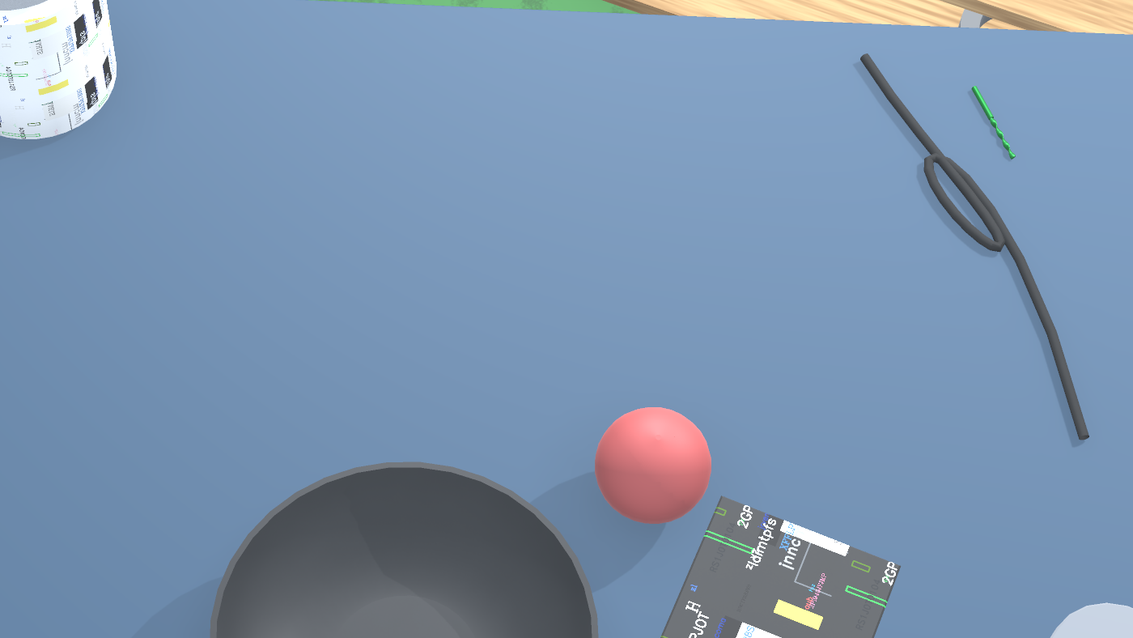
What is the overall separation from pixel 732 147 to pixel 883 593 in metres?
0.42

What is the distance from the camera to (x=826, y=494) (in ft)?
4.03

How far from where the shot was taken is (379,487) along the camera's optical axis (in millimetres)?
1181

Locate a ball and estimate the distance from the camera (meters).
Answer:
[652,465], 1.171 meters

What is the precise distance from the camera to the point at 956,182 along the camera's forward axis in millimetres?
1328

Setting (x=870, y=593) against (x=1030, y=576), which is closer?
(x=870, y=593)

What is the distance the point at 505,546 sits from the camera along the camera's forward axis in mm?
1181

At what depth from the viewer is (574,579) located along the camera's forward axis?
3.788 feet

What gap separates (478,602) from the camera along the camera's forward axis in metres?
1.18

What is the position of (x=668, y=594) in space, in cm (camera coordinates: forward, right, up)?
(119.5, 5.0, -13.3)

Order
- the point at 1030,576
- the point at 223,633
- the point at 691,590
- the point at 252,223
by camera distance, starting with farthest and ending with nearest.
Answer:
the point at 252,223
the point at 1030,576
the point at 223,633
the point at 691,590

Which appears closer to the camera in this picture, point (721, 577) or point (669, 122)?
point (721, 577)

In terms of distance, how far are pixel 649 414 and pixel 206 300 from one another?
244mm

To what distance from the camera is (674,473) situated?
3.846 ft

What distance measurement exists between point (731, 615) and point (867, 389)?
0.32 metres

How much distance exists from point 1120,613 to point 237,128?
0.53 metres

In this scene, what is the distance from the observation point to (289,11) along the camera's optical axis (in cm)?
136.6

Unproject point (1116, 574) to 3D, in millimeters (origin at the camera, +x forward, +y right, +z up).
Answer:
(1215, 271, -126)
